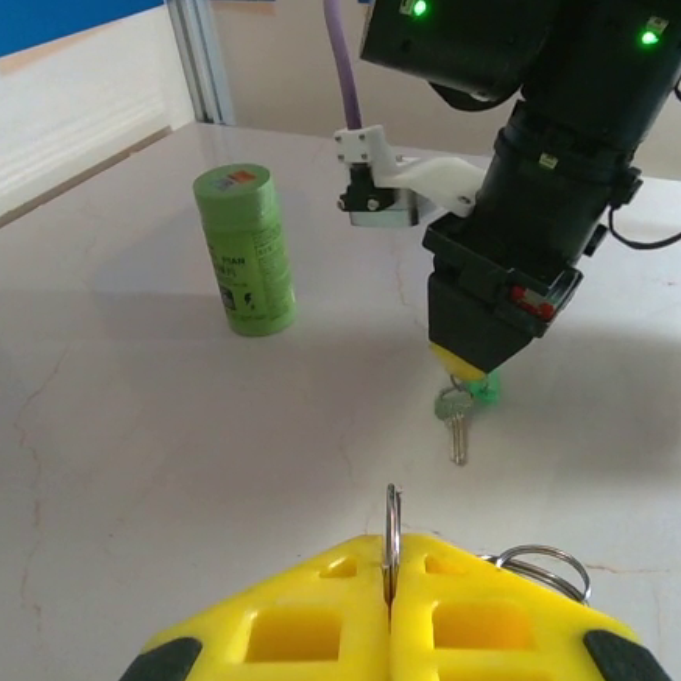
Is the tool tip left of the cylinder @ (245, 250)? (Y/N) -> N
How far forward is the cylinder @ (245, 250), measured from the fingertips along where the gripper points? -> 30.1 cm
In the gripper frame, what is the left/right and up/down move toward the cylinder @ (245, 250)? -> left 9.0 cm / down 4.2 cm
